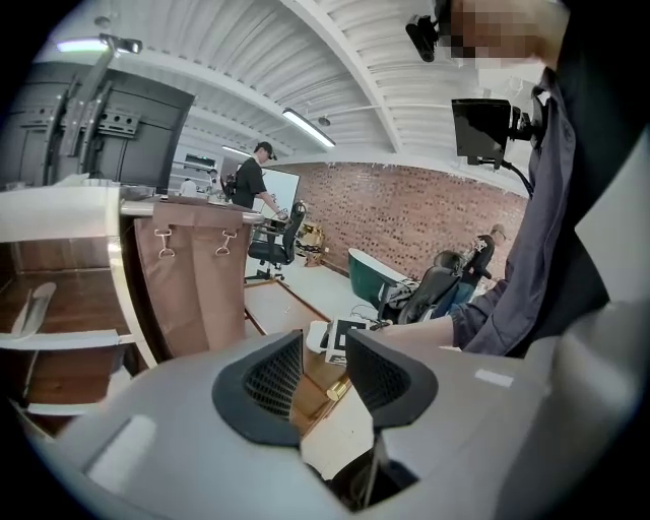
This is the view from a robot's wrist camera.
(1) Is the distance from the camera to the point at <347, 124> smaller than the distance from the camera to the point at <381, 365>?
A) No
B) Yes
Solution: A
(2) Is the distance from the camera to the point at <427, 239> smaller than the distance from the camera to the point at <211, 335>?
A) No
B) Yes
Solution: A
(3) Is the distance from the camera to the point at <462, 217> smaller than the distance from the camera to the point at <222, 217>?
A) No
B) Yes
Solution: A
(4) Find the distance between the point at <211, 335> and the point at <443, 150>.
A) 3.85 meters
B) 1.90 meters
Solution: A
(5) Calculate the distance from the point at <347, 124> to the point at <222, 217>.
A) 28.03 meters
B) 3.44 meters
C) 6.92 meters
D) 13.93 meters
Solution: B
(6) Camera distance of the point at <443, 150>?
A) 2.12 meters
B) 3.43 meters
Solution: A
